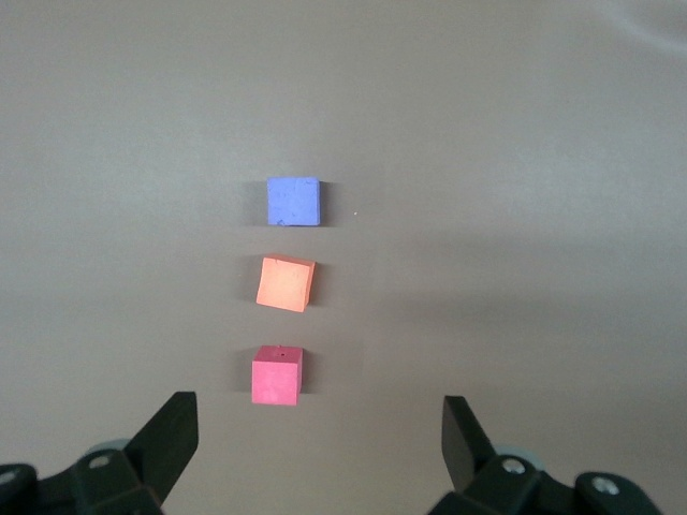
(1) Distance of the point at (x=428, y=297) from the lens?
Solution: Somewhere near 23.2 inches.
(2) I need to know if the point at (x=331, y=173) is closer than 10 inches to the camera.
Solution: No.
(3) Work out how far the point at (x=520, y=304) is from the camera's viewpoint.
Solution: Depth: 23.3 inches.
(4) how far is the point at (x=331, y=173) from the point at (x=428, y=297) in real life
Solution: About 8.7 inches.
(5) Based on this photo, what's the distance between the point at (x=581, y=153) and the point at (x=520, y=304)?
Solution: It comes to 8.7 inches.
